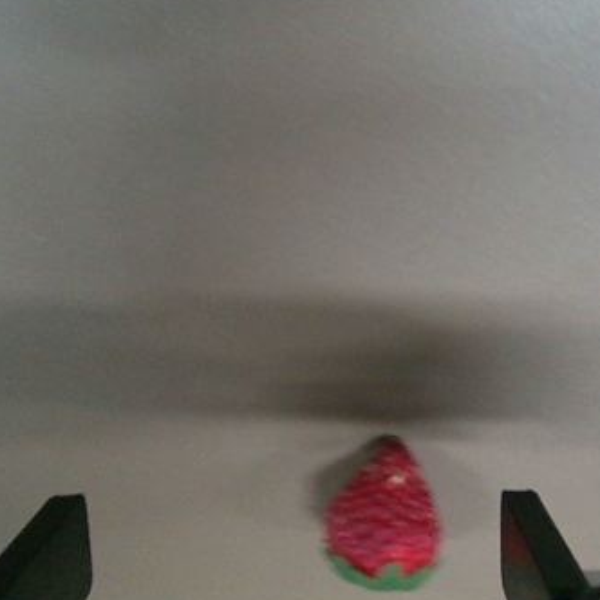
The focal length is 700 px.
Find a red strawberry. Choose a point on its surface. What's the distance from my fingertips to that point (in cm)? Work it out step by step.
Where the fingertips would meet: at (296, 505), depth: about 16.4 cm
Red strawberry: at (384, 532), depth: about 18.2 cm
Forward = object depth - fingertip depth = 18.2 - 16.4 = 1.8 cm
Right of the fingertips: about 2.2 cm
Down from the fingertips: about 1.4 cm
Straight-line distance = sqrt(forward^2 + right^2 + down^2) = sqrt(1.8^2 + 2.2^2 + 1.4^2) = 3.2 cm
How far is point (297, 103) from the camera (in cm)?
15.8
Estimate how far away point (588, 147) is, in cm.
15.9
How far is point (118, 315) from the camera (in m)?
0.18
